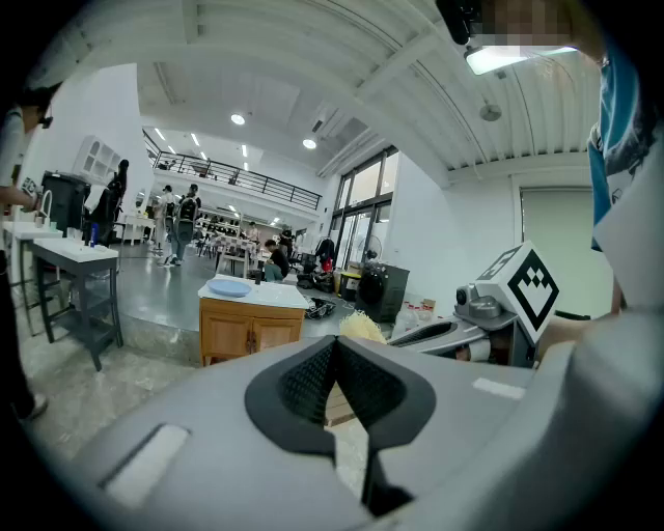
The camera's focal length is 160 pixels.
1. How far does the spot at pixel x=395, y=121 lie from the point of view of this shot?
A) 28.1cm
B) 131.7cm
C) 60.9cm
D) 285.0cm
B
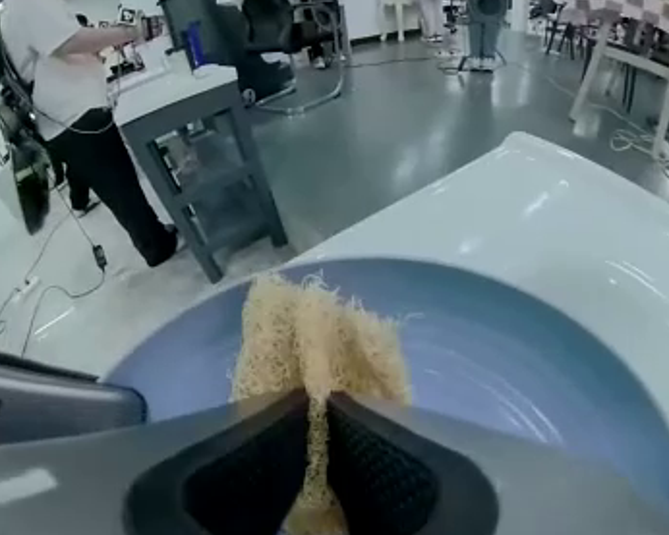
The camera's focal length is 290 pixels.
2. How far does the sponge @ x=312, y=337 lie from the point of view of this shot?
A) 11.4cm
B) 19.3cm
A
